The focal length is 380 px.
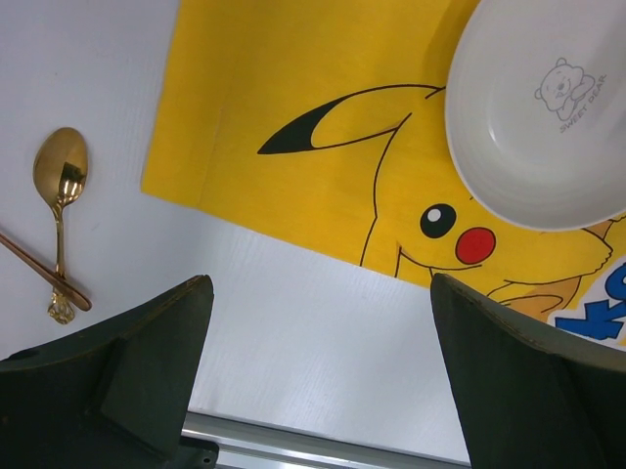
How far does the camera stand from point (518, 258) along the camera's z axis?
32.7 cm

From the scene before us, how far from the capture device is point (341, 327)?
0.344 meters

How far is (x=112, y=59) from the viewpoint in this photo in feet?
0.802

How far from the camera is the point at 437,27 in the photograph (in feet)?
0.821

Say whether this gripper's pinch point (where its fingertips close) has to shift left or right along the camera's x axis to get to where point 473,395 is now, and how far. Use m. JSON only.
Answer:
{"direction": "right", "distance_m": 0.043}

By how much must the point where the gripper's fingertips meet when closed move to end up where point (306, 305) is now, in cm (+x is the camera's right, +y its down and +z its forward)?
(-1.1, 4.2, 18.2)

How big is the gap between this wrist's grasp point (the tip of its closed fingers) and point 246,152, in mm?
157

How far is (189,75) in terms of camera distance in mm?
251

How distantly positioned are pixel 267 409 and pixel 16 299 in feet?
0.791

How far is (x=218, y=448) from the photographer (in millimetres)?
388

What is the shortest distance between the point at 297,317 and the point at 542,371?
0.273 meters

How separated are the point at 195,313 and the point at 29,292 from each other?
261 mm

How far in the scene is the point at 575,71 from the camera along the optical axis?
265 millimetres

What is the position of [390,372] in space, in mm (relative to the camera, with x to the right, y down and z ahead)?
(71, 134, 370)

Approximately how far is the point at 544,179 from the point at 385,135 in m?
0.131

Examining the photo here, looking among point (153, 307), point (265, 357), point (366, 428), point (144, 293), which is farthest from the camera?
point (366, 428)

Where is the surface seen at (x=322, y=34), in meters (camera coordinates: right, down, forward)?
(0.003, -0.131, 0.247)

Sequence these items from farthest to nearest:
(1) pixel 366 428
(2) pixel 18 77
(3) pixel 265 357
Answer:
1. (1) pixel 366 428
2. (3) pixel 265 357
3. (2) pixel 18 77

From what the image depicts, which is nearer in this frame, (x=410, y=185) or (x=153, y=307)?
(x=153, y=307)

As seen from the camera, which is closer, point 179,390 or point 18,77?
point 179,390

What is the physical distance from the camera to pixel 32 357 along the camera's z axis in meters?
0.072

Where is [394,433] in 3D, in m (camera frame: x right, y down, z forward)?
(0.082, 0.212, 0.406)

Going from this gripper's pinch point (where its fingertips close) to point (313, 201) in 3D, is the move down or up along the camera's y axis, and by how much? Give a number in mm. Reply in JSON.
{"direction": "up", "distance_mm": 45}

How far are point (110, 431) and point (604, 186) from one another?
0.350 m

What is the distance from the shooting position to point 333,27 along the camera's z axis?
0.246 meters

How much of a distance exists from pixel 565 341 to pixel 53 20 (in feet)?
1.009

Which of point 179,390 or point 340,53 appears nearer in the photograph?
point 179,390
